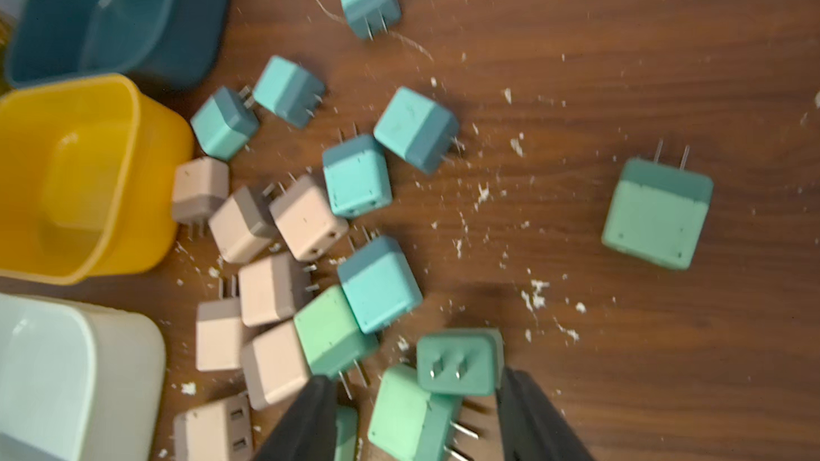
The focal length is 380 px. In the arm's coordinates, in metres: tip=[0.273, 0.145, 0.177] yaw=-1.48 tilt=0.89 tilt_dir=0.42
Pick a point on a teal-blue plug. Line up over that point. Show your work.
Teal-blue plug: pixel (287, 91)
Spot straight below the gripper: (489, 366)
Error right in the picture ~ -0.156 m
Error up in the picture ~ 0.193 m
Picture right, in the arm's axes = (cos(yaw), sin(yaw)) = (cos(-1.48), sin(-1.48)) = (0.091, -0.996)
Picture up, in the arm's axes = (-sin(yaw), cos(yaw)) = (0.996, 0.091)
Move = error right * picture right + error up * picture up = -0.156 * (0.091, -0.996) + 0.193 * (0.996, 0.091) = (0.178, 0.173) m
New position = tip + move = (0.273, 0.145) + (0.178, 0.173) = (0.451, 0.318) m
Distance to move = sqrt(0.178**2 + 0.173**2) = 0.248 m
Lined up before moving (within 0.02 m)? 0.248 >= 0.02, so no
